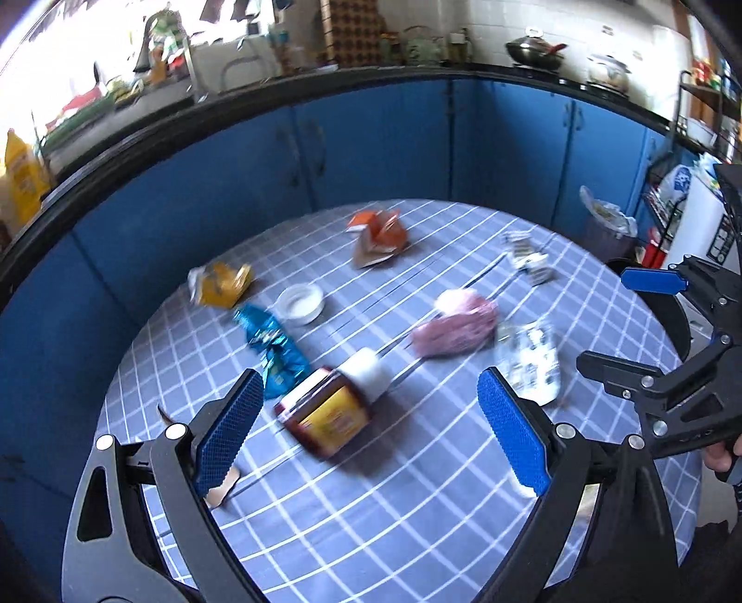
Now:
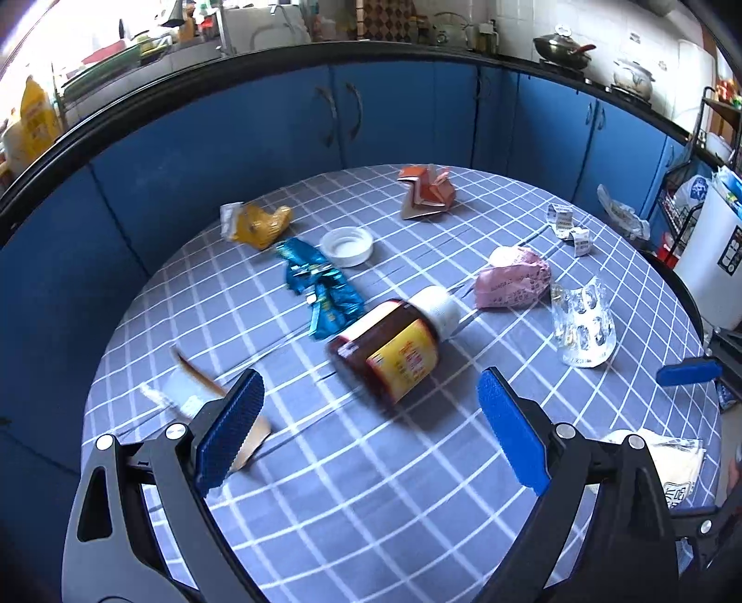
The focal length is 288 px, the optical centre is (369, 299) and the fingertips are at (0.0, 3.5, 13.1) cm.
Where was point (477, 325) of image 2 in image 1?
[417, 376]
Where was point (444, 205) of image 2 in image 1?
[395, 248]
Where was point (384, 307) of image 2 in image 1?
[316, 375]
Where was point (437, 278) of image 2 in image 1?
[383, 328]
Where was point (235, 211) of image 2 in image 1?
[200, 277]
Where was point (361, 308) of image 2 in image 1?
[307, 369]
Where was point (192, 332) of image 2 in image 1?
[174, 390]
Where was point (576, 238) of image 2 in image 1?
[531, 267]
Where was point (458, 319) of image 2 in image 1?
[387, 379]
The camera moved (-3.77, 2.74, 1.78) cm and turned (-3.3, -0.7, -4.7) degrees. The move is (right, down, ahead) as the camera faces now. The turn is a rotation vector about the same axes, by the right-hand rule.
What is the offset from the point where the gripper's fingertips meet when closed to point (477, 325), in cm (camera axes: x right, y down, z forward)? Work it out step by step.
Same point in image 1: (417, 376)
Lens distortion: small
Without the rotation = (417, 376) rotated by (3.3, 0.7, 4.7) degrees = (414, 362)
Parallax in x = 414 - 477 = -63 px
Pixels from centre = 414 - 369 = 45 px
Depth = (focal length * move right - pixels from centre * move ahead) / parallax = (288 * (-3.77) - 45 * 1.78) / (-63) = (-1085.76 - 80.1) / (-63) = -1165.86 / (-63) = 18.5 cm
Right of the camera ≈ 7.4 cm
Down from the camera ≈ 1.8 cm
Offset = (right, down, depth) - fingertips = (7.4, 1.8, 18.5) - (0.0, 3.5, 13.1) = (7.4, -1.7, 5.4) cm
Is that point where the fingertips would close? no
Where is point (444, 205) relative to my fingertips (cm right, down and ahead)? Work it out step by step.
Same point in image 1: (395, 248)
Lens distortion: too large to triangulate
Depth ≈ 25.7 cm
Right of the camera ≈ 7.1 cm
Down from the camera ≈ -9.0 cm
Offset = (right, down, depth) - fingertips = (7.1, -9.0, 25.7) - (0.0, 3.5, 13.1) = (7.1, -12.5, 12.6) cm
Is that point where the fingertips would close? no
